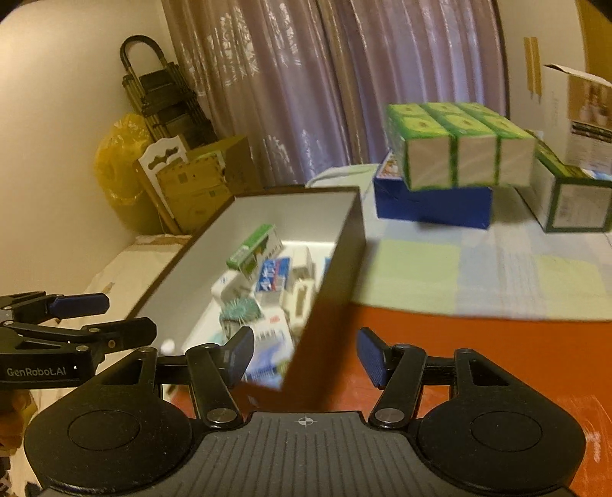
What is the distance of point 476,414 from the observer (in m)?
0.05

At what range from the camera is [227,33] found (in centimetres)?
124.3

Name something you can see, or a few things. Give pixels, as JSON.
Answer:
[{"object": "orange mat", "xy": [478, 344]}]

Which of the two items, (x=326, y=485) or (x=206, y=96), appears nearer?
(x=326, y=485)

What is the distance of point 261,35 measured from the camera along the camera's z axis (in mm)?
1216

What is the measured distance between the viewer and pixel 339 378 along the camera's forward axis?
33.2 cm

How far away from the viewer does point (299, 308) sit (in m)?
0.40

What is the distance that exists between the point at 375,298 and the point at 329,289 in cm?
13.4

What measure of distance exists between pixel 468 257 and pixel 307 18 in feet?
4.76

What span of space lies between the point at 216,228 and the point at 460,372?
0.48 metres

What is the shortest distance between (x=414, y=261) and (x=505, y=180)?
22.8 cm

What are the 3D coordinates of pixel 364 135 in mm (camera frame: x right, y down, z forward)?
(324, -704, 1427)

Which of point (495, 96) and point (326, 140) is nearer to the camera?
point (495, 96)

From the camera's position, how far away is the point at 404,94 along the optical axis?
49.17 inches

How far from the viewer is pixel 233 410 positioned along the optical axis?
0.06m

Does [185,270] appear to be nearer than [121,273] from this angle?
Yes

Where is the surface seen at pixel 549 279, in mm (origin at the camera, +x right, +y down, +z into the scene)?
(393, 25, 336)

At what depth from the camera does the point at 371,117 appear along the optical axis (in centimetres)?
136.5
